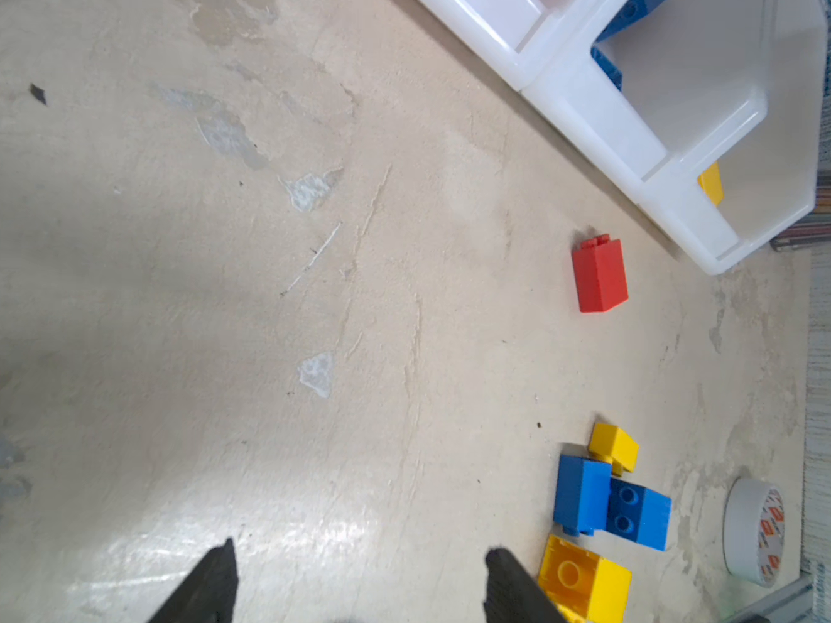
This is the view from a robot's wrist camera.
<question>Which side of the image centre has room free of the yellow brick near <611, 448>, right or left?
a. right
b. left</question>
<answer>b</answer>
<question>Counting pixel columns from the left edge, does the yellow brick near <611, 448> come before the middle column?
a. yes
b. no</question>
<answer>b</answer>
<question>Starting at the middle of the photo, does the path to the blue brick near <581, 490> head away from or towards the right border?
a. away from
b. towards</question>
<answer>b</answer>
